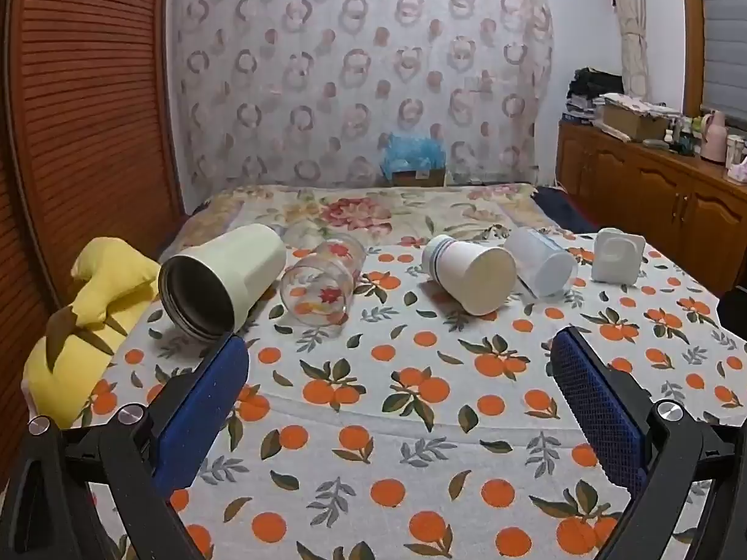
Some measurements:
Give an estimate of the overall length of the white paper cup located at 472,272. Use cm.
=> It comes to about 9.9 centimeters.
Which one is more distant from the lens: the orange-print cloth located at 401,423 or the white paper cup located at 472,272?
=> The more distant is the white paper cup.
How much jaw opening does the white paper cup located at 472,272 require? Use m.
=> Roughly 0.063 meters.
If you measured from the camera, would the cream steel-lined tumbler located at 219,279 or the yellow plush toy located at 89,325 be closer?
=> Going with the cream steel-lined tumbler.
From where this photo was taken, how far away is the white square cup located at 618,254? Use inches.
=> Roughly 15.8 inches.
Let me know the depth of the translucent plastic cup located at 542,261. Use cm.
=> Estimated at 36.8 centimeters.
